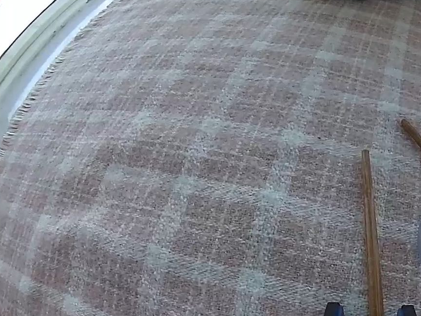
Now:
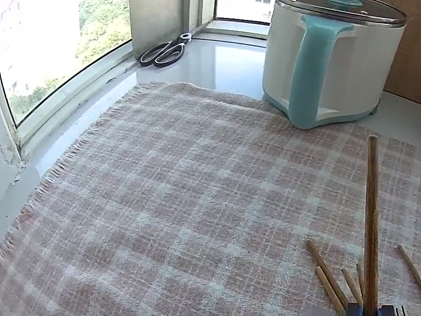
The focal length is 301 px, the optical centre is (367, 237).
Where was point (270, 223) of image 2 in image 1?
[342, 99]
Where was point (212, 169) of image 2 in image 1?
[242, 43]
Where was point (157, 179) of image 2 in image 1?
[160, 68]
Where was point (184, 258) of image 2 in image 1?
[214, 160]
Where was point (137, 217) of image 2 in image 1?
[134, 119]
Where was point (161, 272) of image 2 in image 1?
[178, 188]
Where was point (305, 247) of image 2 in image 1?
[400, 128]
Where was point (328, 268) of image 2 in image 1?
out of view
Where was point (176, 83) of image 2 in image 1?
out of view
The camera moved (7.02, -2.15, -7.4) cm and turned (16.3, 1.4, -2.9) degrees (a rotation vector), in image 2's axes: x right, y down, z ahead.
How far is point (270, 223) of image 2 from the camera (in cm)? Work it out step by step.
Match in image 1: (342, 99)
Lens distortion: too large to triangulate
Depth: about 25.7 cm
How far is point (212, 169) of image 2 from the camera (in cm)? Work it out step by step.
Match in image 1: (242, 43)
Lens distortion: too large to triangulate
Depth: about 27.3 cm
